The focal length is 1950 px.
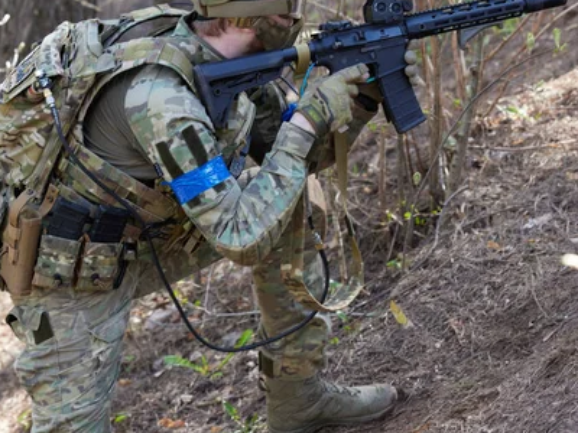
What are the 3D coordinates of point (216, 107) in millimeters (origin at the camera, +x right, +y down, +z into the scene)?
(-239, -358, 6394)

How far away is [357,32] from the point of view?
6718 mm

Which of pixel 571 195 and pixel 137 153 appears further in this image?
pixel 571 195

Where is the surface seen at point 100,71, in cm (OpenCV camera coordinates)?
(-62, -48, 638)

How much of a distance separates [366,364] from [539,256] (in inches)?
35.5

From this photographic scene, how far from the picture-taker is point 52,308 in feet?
22.1

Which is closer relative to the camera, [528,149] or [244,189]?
[244,189]

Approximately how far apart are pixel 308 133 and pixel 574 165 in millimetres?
3438

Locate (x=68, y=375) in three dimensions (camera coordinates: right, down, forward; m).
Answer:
(-0.75, 0.54, 6.60)

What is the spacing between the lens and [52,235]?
662cm

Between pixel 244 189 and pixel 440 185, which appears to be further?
pixel 440 185

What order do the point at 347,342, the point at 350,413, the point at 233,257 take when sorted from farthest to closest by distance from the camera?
the point at 347,342
the point at 350,413
the point at 233,257

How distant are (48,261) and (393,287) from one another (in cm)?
310

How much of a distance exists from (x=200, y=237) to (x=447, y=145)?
293 cm

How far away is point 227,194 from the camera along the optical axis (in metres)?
6.15

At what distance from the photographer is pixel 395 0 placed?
6799 mm

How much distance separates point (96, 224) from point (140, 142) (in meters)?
0.50

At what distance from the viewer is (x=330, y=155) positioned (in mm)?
7608

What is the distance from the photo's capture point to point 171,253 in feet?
23.8

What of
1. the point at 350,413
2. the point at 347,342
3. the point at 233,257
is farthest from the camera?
the point at 347,342

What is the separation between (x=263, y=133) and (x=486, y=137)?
330 centimetres

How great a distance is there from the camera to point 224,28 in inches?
259

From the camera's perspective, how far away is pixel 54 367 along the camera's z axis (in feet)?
21.7
